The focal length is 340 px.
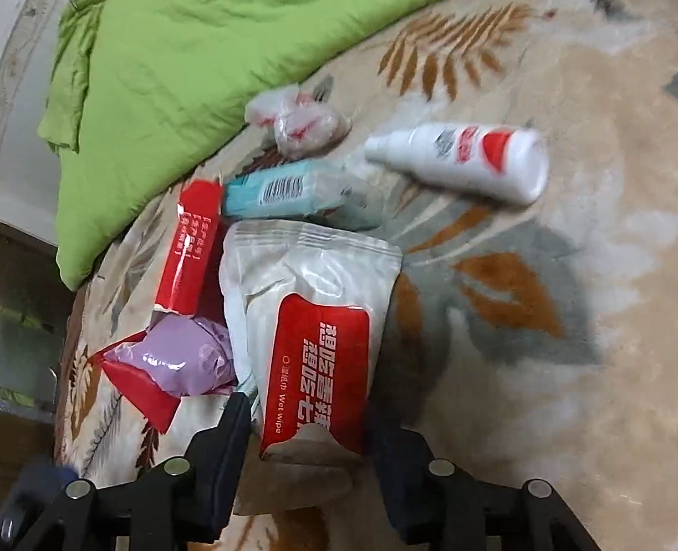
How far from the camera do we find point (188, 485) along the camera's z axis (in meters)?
0.064

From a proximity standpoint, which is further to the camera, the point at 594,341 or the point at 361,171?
the point at 361,171

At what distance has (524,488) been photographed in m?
0.065

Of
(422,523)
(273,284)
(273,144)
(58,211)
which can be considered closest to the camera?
(422,523)

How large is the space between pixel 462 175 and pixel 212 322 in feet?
0.450

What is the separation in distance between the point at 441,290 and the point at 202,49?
404 mm

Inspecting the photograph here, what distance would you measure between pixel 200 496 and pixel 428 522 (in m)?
0.054

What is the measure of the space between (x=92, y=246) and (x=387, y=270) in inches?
22.16

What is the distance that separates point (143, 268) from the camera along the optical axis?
1.175 ft

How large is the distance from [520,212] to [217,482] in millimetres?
142

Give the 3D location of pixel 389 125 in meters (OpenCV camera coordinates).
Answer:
(0.033, -0.096, 0.201)

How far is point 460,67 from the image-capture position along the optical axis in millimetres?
181

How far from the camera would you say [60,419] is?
1.427 ft

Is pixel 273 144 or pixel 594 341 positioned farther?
pixel 273 144

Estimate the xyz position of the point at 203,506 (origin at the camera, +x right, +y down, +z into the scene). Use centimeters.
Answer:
(-3.0, 5.2, 6.0)

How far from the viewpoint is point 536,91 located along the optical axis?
12.9 centimetres

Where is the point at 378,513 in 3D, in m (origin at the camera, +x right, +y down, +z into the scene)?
(0.017, 0.088, 0.105)

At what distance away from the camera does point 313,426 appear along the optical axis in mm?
104

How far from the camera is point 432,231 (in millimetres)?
152

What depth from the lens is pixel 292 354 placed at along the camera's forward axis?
0.113 meters

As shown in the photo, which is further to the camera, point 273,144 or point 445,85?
point 273,144

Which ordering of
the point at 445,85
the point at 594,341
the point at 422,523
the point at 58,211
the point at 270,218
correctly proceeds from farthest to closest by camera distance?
the point at 58,211
the point at 445,85
the point at 270,218
the point at 594,341
the point at 422,523

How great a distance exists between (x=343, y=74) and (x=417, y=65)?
0.269 feet
